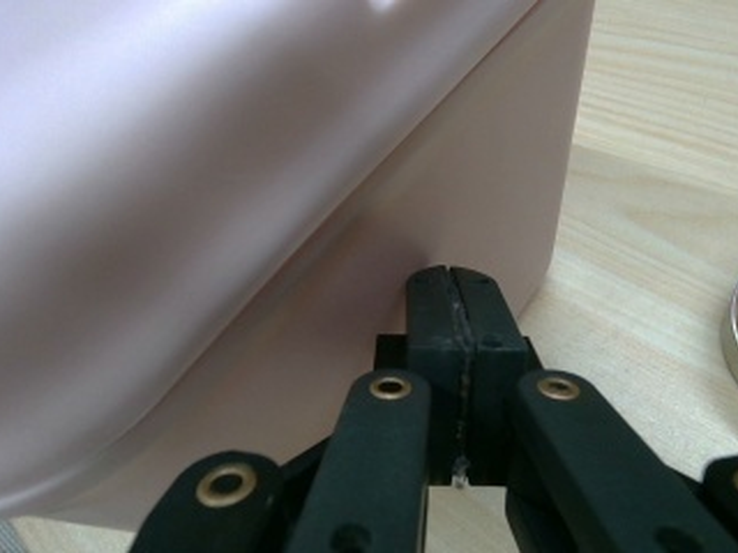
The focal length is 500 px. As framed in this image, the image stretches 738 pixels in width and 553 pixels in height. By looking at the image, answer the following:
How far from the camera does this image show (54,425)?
0.070m

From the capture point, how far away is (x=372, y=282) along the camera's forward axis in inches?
3.47

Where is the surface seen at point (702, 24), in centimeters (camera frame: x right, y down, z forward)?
(18.6, -14.1, 26.5)

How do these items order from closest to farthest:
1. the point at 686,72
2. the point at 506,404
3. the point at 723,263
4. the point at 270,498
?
1. the point at 270,498
2. the point at 506,404
3. the point at 723,263
4. the point at 686,72

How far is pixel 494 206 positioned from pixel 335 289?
1.92 inches

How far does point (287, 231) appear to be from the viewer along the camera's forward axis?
6.5cm

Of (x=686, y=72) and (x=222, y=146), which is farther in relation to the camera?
(x=686, y=72)

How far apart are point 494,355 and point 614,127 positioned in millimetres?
209

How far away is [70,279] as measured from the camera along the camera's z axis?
6.7 centimetres

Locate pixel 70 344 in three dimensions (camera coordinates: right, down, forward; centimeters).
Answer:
(-3.9, 0.9, 6.9)

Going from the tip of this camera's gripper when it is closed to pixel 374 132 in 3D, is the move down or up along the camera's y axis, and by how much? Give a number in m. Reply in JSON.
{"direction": "up", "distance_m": 0.029}

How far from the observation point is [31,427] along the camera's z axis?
69 millimetres

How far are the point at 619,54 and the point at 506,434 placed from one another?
0.874ft

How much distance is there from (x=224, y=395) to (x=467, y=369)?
0.120ft

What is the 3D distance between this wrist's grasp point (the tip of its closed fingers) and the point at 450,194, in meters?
0.030

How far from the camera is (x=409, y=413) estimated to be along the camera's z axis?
0.214 feet

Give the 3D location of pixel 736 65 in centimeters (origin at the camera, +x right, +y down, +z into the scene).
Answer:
(18.8, -10.8, 24.2)

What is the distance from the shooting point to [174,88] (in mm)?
67

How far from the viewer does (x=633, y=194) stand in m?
0.212

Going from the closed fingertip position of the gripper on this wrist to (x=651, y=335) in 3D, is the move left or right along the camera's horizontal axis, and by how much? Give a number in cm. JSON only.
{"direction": "right", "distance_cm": 8.7}

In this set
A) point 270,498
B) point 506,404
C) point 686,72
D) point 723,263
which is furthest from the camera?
point 686,72

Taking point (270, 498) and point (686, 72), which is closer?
point (270, 498)

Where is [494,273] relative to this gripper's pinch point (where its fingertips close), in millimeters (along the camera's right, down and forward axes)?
(22, -7, 38)

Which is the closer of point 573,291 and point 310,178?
point 310,178

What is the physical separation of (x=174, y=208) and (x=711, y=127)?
25.0 cm

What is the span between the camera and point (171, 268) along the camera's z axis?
71mm
